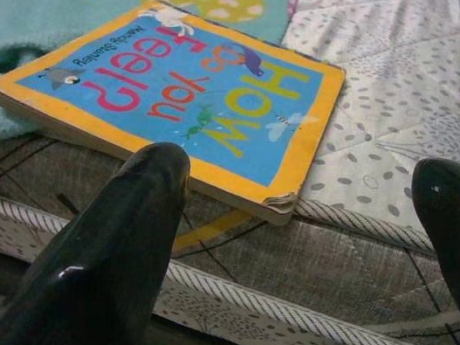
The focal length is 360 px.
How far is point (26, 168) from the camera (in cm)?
23.1
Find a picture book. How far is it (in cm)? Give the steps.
Pixel: (176, 102)
Edge pixels: (60, 48), (316, 150)
Size in the image = √((316 − 60)² + (150 − 48)²) = 276 px
Real size ≈ 19.0 cm
Distance from the camera = focal length × real size / size in the image = 360 × 19.0 / 276 = 24.8 cm
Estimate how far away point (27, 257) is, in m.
0.320
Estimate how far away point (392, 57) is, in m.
0.338
